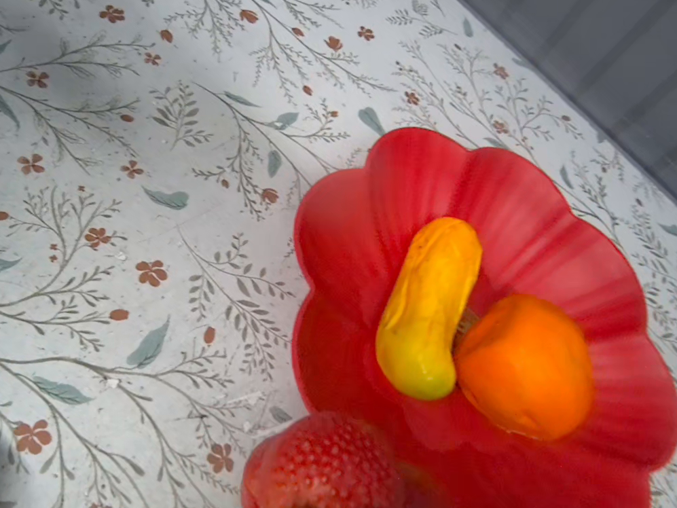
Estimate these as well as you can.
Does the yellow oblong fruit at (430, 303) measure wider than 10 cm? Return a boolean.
False
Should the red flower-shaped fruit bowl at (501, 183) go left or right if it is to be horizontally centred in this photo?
left
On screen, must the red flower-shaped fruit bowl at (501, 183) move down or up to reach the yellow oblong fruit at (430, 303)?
down
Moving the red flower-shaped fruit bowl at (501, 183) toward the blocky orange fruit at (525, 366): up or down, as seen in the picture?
down
